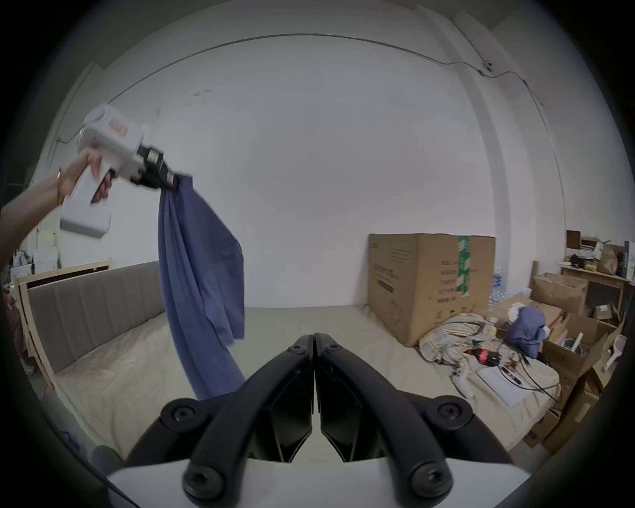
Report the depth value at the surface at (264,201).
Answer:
Roughly 119 centimetres
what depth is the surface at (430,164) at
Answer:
Roughly 123 centimetres
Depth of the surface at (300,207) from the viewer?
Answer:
Roughly 121 centimetres
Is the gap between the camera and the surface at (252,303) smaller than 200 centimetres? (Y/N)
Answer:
Y
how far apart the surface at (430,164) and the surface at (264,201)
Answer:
Roughly 132 centimetres
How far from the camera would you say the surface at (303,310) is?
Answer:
Roughly 118 centimetres
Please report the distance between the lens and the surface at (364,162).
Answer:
Roughly 120 centimetres
